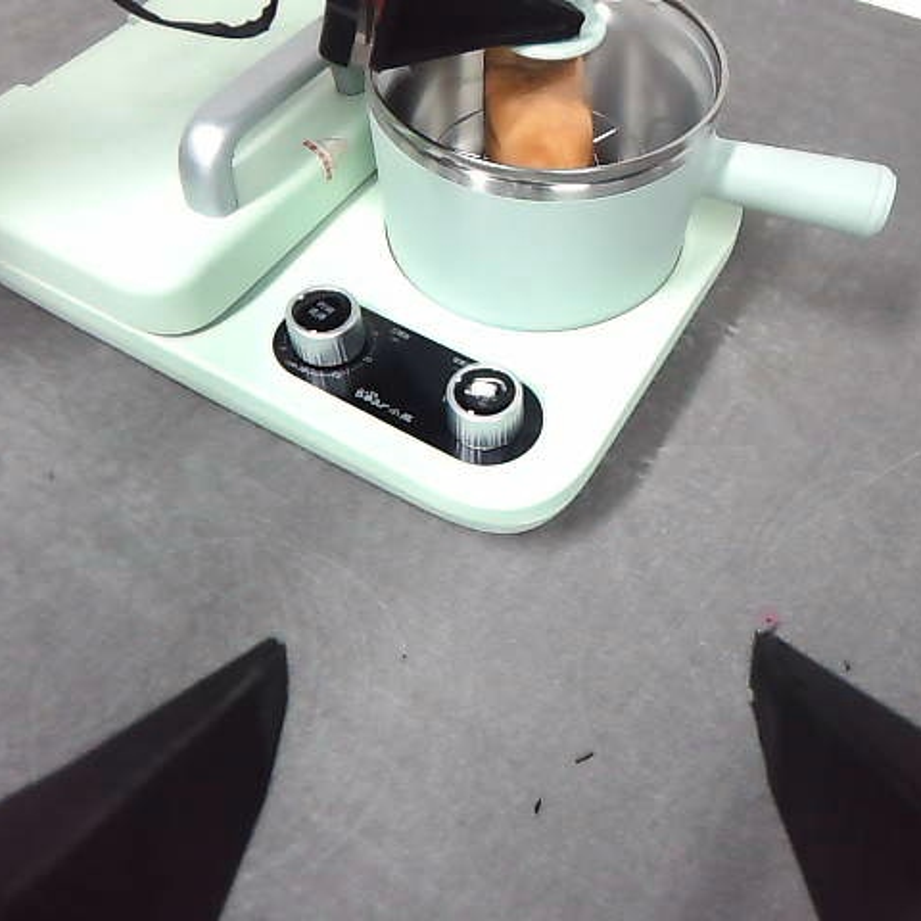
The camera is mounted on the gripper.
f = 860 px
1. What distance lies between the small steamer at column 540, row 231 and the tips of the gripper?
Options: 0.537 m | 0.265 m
0.265 m
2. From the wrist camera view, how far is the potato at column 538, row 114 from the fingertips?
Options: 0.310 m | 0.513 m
0.310 m
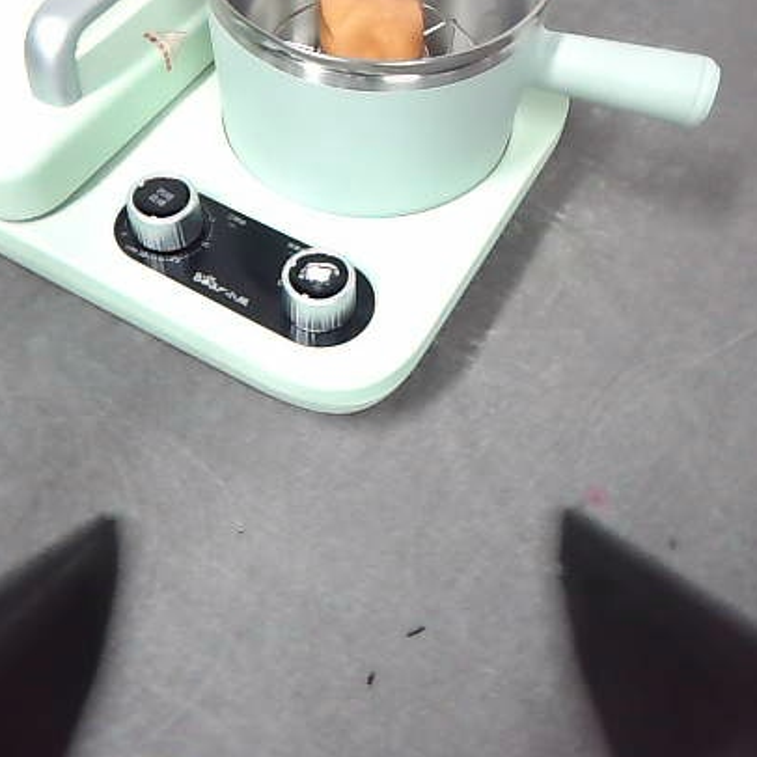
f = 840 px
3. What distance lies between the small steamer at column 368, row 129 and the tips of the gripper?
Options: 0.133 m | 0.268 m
0.268 m
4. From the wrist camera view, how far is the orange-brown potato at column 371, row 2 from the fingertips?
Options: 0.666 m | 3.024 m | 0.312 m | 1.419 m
0.312 m
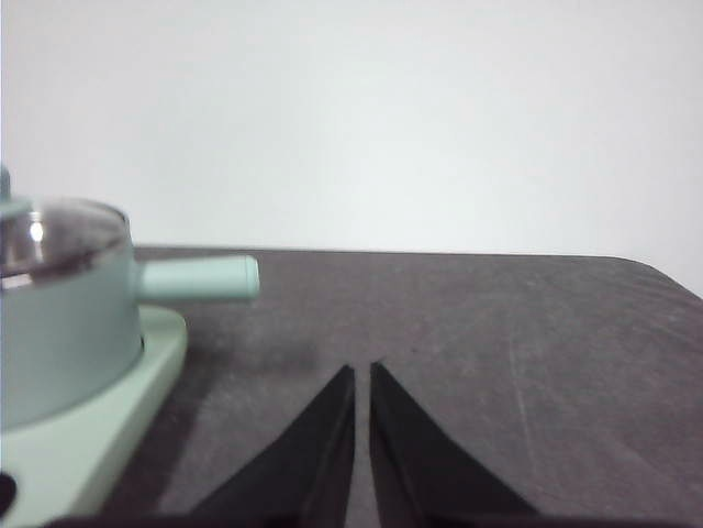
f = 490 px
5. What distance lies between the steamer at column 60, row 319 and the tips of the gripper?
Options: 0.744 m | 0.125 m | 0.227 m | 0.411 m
0.227 m
